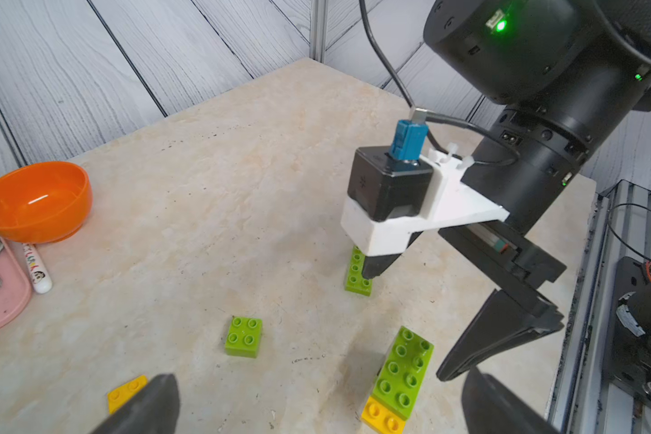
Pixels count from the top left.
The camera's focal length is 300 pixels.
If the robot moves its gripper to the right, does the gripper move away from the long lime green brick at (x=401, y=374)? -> no
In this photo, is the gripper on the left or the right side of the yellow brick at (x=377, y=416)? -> left
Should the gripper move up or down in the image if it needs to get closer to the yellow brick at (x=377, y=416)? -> down
